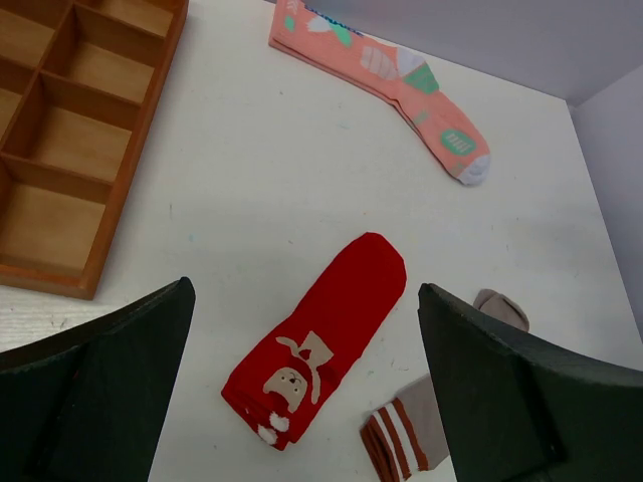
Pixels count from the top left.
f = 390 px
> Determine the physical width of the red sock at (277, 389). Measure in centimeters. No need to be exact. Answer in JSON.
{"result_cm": 8}
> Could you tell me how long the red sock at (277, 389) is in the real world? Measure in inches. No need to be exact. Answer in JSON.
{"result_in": 10}
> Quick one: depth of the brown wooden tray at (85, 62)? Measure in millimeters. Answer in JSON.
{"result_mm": 393}
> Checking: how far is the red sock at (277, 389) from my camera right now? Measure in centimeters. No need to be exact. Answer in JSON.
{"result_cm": 37}
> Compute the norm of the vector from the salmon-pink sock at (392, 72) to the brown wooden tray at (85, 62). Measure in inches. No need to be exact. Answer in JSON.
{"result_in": 15}
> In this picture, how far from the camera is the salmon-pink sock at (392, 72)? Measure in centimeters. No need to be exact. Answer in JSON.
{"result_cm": 56}
